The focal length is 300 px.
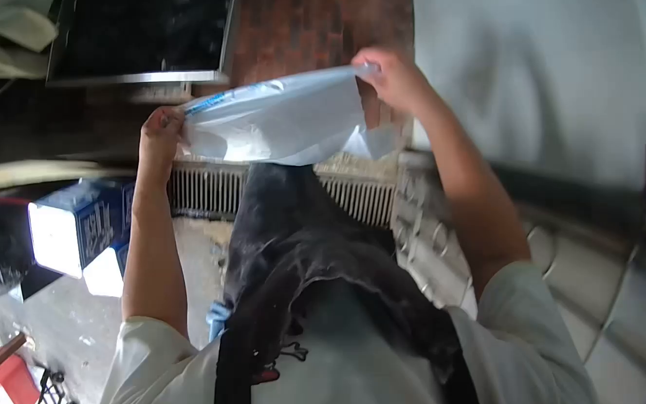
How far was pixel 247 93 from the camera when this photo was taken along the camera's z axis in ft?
1.405

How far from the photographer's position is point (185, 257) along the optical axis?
4.707 feet

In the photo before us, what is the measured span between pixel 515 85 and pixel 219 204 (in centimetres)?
130.8

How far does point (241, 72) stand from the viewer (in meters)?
1.163

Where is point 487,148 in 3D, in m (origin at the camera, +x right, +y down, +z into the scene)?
(0.422, -0.132, 0.672)

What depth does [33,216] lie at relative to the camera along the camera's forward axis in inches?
25.89

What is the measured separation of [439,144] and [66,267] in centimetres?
112.5

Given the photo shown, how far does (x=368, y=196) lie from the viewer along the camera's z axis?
153.1 centimetres

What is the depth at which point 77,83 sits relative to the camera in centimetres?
61.6

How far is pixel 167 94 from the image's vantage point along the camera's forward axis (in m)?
0.767

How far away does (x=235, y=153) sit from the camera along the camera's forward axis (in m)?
0.564

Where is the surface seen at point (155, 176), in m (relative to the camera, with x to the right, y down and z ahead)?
(-0.248, -0.040, 0.396)

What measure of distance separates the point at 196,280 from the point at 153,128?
4.089 ft

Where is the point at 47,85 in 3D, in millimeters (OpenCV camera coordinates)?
(-843, -381, 584)

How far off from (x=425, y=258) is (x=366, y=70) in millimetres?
745

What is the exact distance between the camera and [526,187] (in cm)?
48.1

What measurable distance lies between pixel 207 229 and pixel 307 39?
1017mm

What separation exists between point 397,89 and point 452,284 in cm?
64.3
